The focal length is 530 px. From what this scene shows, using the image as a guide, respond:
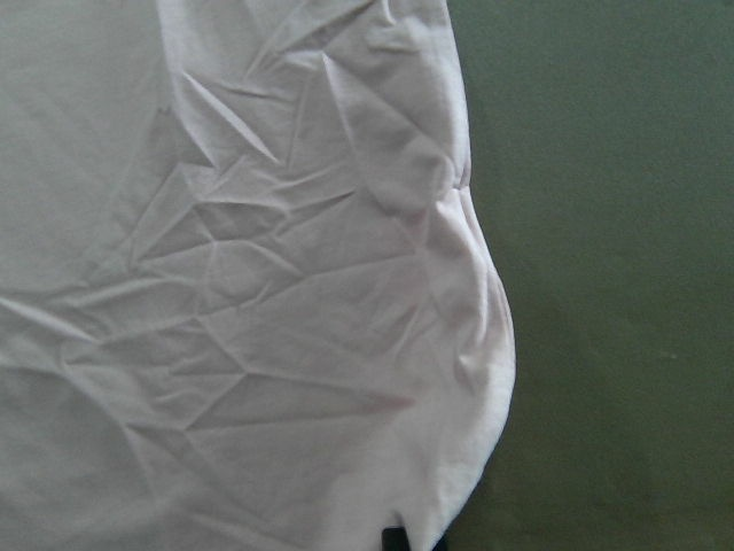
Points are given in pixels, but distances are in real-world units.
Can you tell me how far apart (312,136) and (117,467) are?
0.136 meters

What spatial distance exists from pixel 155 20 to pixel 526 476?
217 mm

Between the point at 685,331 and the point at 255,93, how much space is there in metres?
0.172

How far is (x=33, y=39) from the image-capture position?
0.684 feet

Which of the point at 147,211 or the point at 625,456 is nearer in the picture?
the point at 625,456

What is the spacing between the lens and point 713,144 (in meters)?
0.180

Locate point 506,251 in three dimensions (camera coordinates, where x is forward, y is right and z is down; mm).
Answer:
(183, 47, -8)

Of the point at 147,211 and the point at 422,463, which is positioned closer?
the point at 422,463

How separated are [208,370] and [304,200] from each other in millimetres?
69

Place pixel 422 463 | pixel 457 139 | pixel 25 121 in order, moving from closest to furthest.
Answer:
pixel 422 463 → pixel 457 139 → pixel 25 121

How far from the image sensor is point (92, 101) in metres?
0.202

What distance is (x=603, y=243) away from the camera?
0.179m

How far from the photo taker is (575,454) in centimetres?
17.2

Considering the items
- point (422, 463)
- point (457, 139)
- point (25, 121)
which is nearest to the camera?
point (422, 463)

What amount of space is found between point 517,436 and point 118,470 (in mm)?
137

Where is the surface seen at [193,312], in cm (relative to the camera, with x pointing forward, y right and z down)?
(18.8, -6.2, 1.4)

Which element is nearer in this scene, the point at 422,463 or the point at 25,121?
the point at 422,463

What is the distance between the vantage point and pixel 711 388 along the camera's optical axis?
17.0cm

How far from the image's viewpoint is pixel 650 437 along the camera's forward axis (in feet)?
0.559

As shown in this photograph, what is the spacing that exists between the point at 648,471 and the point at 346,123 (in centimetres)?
15.4

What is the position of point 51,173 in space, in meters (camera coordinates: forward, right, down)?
(0.201, -0.121, -0.038)

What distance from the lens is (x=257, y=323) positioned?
0.610ft

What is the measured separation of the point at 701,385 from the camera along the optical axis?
170mm
